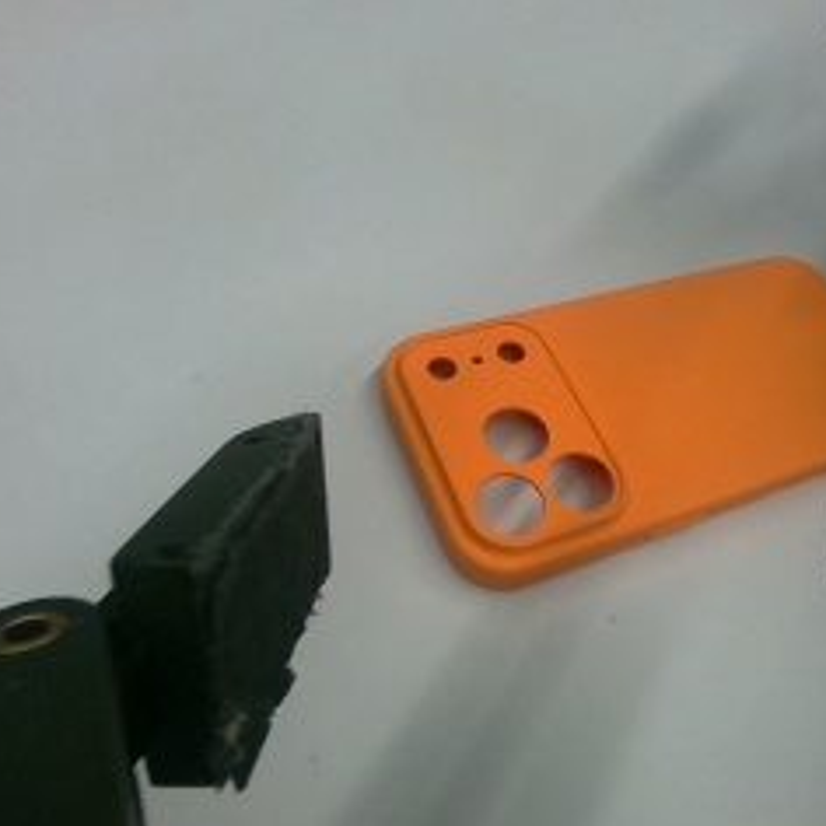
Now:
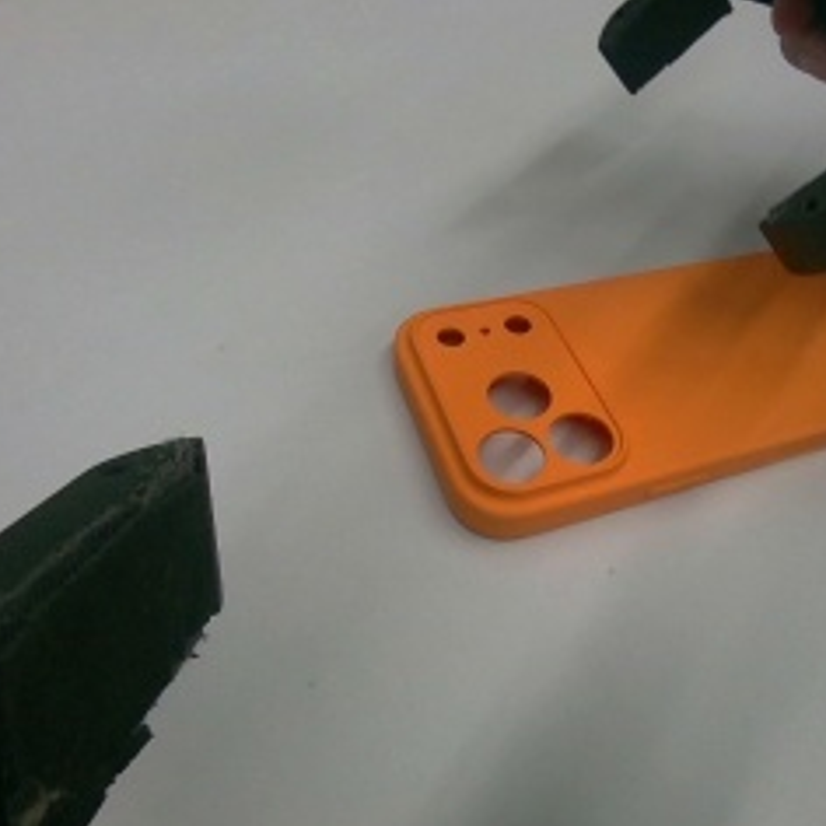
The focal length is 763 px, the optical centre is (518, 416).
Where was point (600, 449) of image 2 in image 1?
[600, 492]
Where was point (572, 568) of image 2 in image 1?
[573, 618]
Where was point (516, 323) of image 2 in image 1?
[509, 350]
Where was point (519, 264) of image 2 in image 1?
[509, 274]
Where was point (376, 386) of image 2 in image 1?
[364, 420]
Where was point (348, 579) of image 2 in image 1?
[344, 639]
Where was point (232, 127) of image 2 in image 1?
[196, 116]
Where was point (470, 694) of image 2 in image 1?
[475, 761]
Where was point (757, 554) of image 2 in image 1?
[758, 595]
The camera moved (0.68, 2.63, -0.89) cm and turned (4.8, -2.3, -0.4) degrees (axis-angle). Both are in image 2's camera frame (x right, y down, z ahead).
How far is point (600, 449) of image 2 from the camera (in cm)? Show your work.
Match in image 1: (600, 492)
Lens distortion: small
Without the rotation = (600, 492) rotated by (-4.8, 2.3, 0.4) degrees = (632, 559)
Shift in y = 559 - 449 = 110 px
Pixels from centre = 559 - 416 = 143 px
Depth = (focal length · move down - pixels from centre · move ahead) / shift = (763 · 2.63 - 143 · (-0.89)) / 110 = (2006.69 - (-127.27)) / 110 = 2133.96 / 110 = 19.4 cm
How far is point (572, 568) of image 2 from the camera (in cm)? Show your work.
Match in image 1: (573, 618)
Lens distortion: small
Without the rotation = (573, 618) rotated by (-4.8, 2.3, 0.4) degrees = (604, 690)
Shift in y = 690 - 568 = 122 px
Pixels from centre = 690 - 416 = 274 px
Depth = (focal length · move down - pixels from centre · move ahead) / shift = (763 · 2.63 - 274 · (-0.89)) / 122 = (2006.69 - (-243.86)) / 122 = 2250.55 / 122 = 18.4 cm
